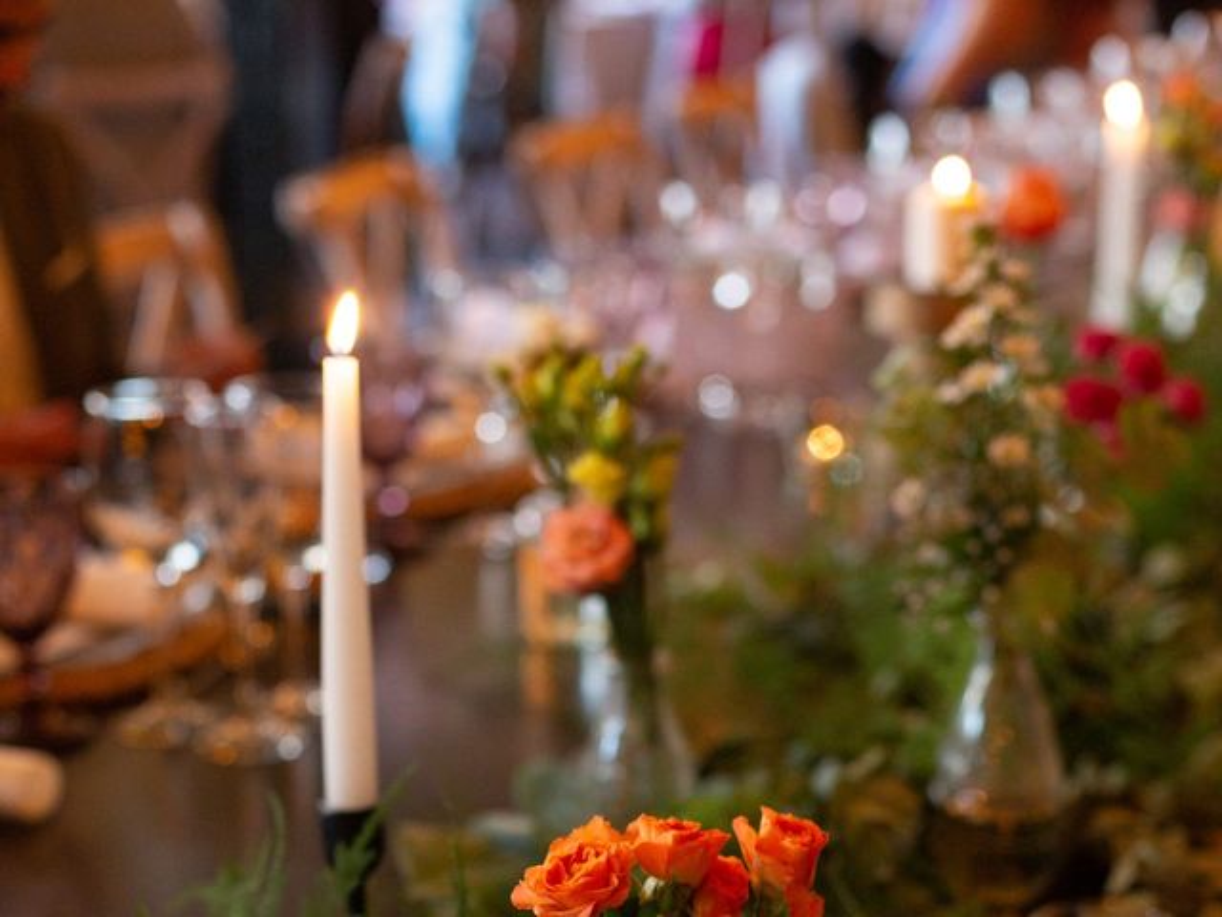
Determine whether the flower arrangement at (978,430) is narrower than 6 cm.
no
